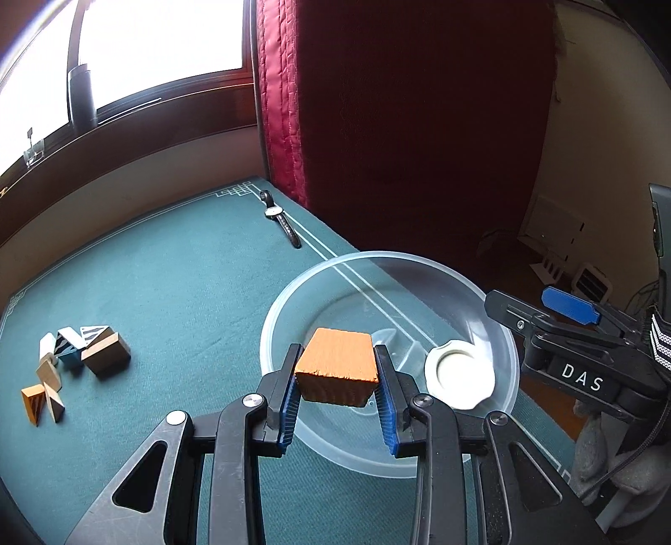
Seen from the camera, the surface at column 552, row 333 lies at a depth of 0.092 m.
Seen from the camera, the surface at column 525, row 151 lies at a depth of 0.820 m.
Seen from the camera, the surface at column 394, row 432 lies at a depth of 0.067 m.
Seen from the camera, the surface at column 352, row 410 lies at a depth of 0.184 m.
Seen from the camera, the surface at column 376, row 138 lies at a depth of 0.399 m.
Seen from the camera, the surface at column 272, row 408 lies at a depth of 0.073 m.
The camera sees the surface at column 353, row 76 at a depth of 0.308 m.
